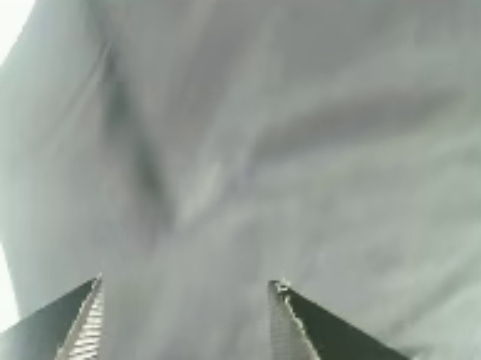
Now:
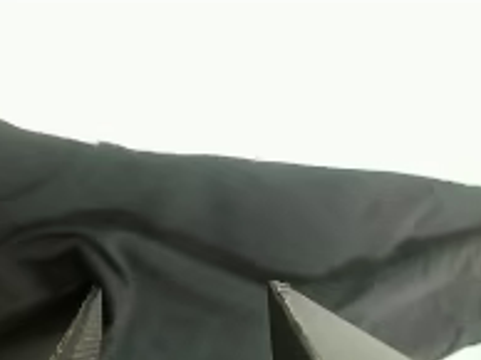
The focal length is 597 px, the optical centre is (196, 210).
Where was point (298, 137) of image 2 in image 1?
out of view
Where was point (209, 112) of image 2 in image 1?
out of view
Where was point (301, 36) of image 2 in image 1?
out of view
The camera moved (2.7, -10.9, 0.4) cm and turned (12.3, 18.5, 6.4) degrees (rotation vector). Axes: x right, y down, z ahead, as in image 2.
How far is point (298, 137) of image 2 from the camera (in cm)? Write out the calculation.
Same point in image 1: out of view, so can't triangulate
Depth ≈ 27.3 cm
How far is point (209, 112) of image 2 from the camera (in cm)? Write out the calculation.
Same point in image 1: out of view, so can't triangulate
Depth ≈ 22.8 cm
